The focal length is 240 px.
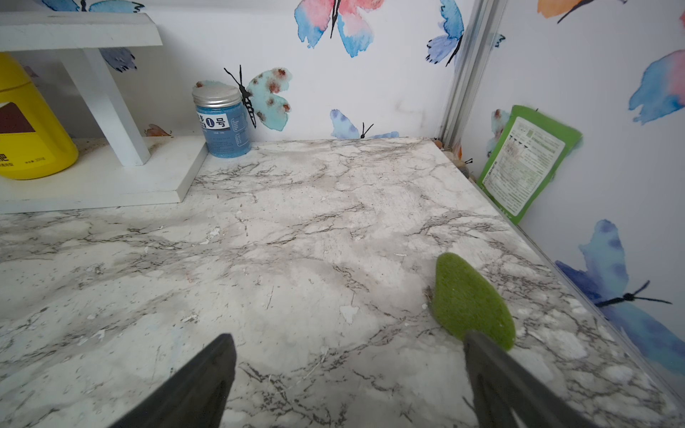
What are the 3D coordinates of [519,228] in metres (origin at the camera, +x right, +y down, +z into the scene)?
(0.261, 0.021, 0.356)

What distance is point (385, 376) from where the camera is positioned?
6.63 inches

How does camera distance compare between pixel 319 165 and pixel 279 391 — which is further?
pixel 319 165

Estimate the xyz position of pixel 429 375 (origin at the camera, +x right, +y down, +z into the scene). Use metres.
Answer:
(0.060, 0.108, 0.170)

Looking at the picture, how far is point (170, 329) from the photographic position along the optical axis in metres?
0.183

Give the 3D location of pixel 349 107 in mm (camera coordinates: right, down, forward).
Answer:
(10, -175, 428)

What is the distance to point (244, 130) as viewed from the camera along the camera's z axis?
0.370 m

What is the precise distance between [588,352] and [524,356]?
53mm

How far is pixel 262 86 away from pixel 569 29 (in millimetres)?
414

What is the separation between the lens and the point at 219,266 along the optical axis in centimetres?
22.7

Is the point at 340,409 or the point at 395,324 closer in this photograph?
the point at 340,409

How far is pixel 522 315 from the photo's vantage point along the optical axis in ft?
0.676

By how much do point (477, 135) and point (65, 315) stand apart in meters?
0.564

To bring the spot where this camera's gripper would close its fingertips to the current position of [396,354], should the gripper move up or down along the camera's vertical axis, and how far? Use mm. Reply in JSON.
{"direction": "down", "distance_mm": 48}

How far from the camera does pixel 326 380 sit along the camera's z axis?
0.165 m

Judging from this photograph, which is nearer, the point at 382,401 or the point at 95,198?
the point at 382,401

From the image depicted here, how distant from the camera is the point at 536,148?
331 mm

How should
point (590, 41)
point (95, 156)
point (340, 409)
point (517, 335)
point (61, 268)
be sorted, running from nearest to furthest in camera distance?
point (340, 409) < point (517, 335) < point (61, 268) < point (590, 41) < point (95, 156)

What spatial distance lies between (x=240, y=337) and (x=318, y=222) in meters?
0.134

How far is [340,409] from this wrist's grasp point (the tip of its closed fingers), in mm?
89

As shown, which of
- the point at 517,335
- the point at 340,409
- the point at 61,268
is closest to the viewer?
the point at 340,409

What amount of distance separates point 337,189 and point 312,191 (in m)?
0.034

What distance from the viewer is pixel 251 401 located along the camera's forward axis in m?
0.153

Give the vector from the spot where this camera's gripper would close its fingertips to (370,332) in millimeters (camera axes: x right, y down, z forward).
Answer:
(20, 38, 95)

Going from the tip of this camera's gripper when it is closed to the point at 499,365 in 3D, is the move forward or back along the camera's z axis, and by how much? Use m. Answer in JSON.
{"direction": "back", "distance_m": 0.017}

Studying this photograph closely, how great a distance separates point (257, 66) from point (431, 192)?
12.46 inches

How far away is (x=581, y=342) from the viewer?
191mm
